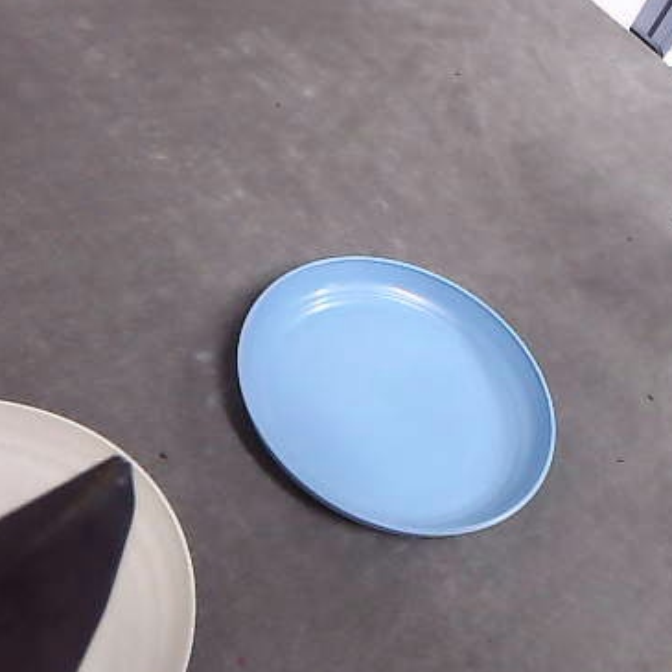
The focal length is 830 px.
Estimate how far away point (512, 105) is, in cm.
83.8
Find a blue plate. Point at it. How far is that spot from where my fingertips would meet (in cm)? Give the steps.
Where the fingertips would meet: at (453, 475), depth ≈ 12.3 cm
Blue plate: at (398, 398), depth ≈ 50.6 cm
Forward = object depth - fingertip depth = 50.6 - 12.3 = 38.3 cm
Right of the fingertips ≈ -3.0 cm
Down from the fingertips ≈ 4.6 cm
Straight-line distance = sqrt(forward^2 + right^2 + down^2) = sqrt(38.3^2 + (-3.0)^2 + 4.6^2) = 38.7 cm
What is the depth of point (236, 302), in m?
0.516
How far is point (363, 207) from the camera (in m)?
0.633
